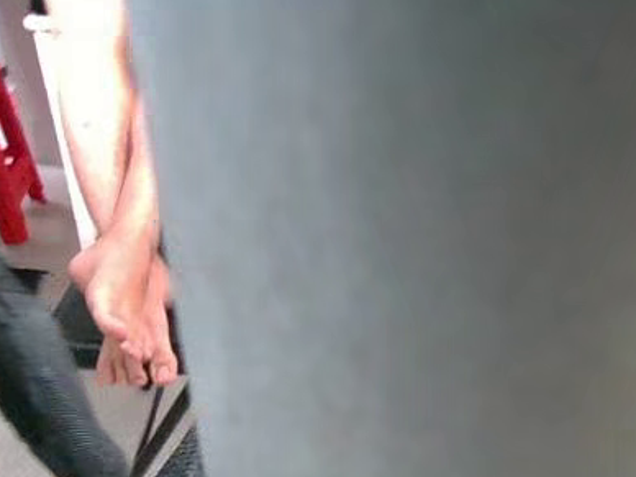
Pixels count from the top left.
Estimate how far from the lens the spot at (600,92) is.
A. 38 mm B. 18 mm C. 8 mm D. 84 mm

A

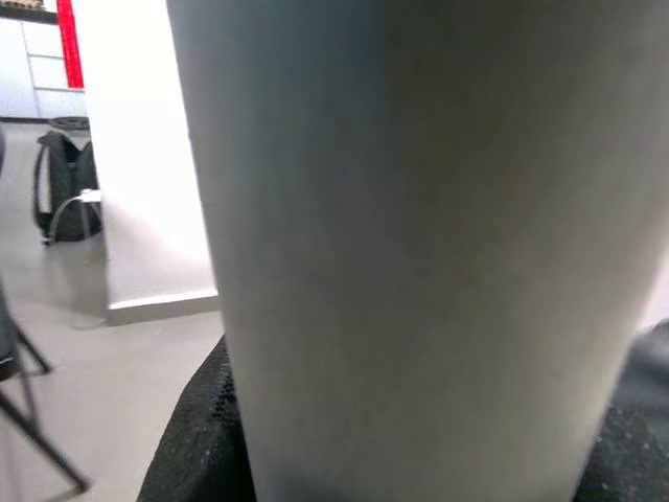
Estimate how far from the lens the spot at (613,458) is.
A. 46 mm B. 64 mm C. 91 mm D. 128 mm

B

